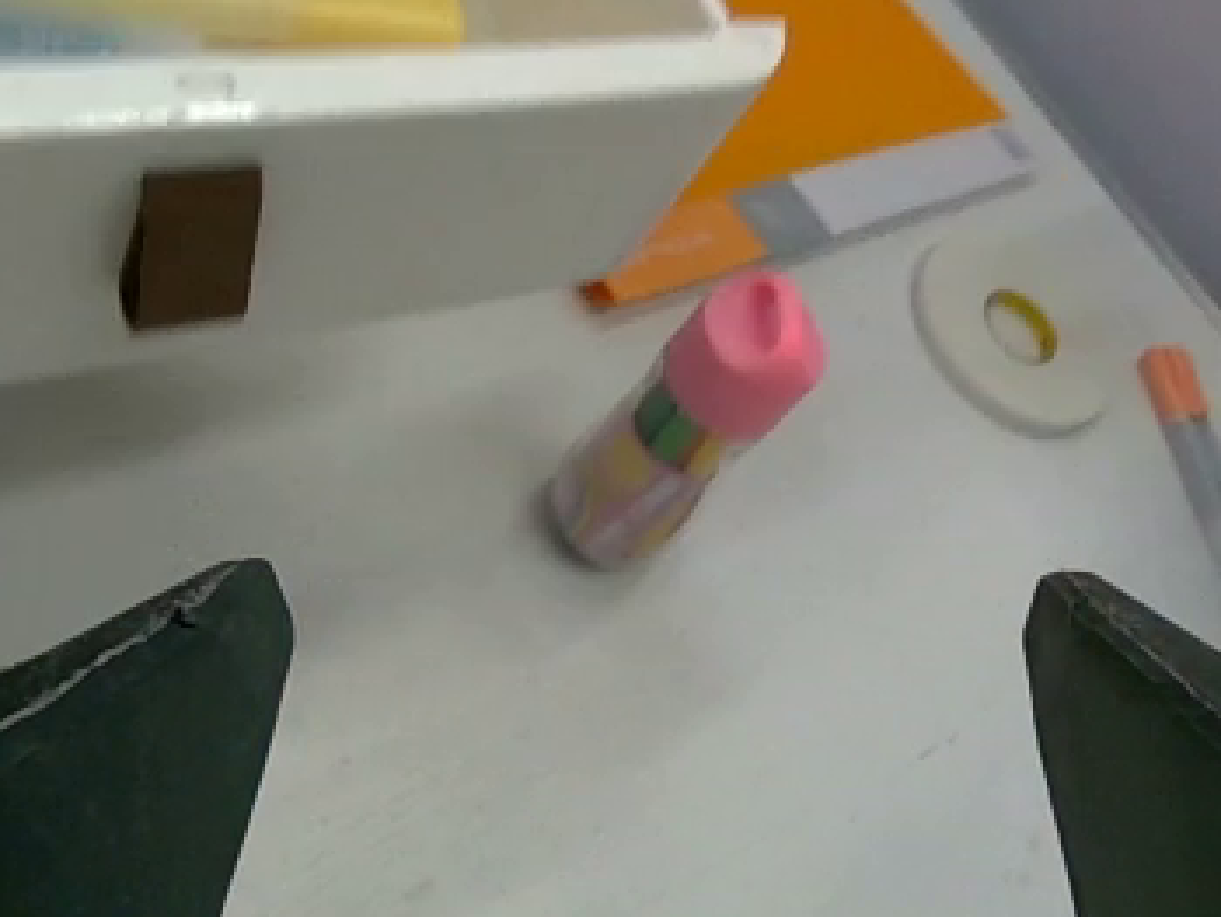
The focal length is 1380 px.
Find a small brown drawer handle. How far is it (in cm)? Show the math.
Position in the image: (186, 266)
Opposite edges: (127, 247), (256, 247)
Size in pixels = 256 - 127 = 129 px
Real size ≈ 2.2 cm
Distance = focal length * real size / size in pixels = 1380 * 2.2 / 129 = 23.5 cm
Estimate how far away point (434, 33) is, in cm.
32.2
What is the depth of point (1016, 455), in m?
0.62
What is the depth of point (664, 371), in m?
0.42
